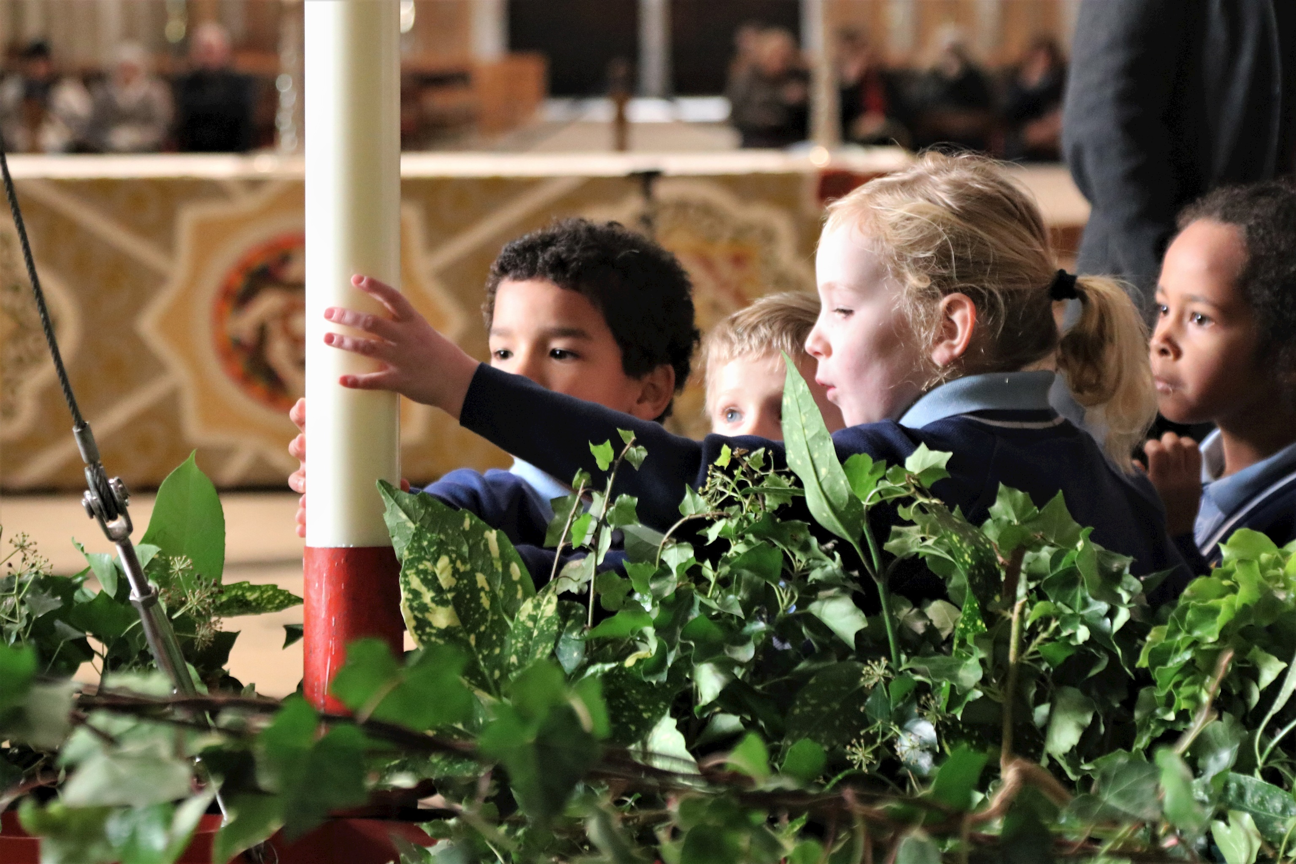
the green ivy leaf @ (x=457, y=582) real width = 6 cm.
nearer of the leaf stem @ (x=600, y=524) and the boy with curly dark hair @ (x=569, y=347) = The leaf stem.
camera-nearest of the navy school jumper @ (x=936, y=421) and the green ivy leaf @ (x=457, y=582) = The green ivy leaf.
